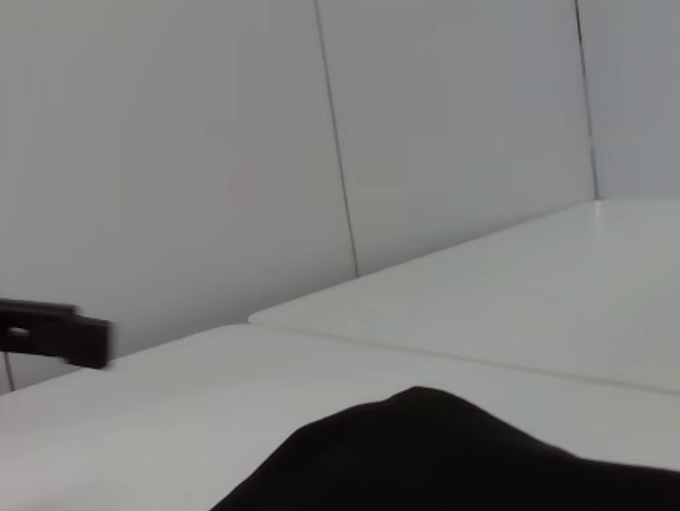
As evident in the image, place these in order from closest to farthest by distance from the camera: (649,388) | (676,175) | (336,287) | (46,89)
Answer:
(649,388) < (46,89) < (336,287) < (676,175)

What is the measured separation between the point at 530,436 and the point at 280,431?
16.6cm

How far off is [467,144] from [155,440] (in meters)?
0.648

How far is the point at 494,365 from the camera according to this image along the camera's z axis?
67.1 cm

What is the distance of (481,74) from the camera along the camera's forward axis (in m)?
1.157

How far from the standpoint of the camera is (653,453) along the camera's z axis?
49.3 cm

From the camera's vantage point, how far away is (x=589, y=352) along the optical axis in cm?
66.8

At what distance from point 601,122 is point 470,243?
26.3 cm

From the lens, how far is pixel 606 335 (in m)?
0.704

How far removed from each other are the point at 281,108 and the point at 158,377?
0.351 m

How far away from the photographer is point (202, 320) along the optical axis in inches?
38.29

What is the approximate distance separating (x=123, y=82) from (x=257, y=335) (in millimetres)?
272

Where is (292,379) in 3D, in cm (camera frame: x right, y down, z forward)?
(-3.5, 9.2, 71.3)

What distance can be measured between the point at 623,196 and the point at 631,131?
8.8 cm

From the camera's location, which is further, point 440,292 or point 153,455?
point 440,292

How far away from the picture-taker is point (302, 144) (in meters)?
1.019

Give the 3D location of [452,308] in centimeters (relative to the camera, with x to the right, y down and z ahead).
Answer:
(9.9, 4.7, 85.0)

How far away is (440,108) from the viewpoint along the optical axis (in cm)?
112.6

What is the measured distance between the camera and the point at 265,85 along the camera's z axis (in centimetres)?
98.7

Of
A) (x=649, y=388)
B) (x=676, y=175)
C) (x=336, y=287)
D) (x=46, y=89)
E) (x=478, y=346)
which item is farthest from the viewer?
(x=676, y=175)

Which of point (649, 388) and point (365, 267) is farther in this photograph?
point (365, 267)

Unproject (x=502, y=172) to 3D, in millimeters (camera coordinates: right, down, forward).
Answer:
(202, -103, 1191)

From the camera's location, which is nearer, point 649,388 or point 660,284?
point 649,388
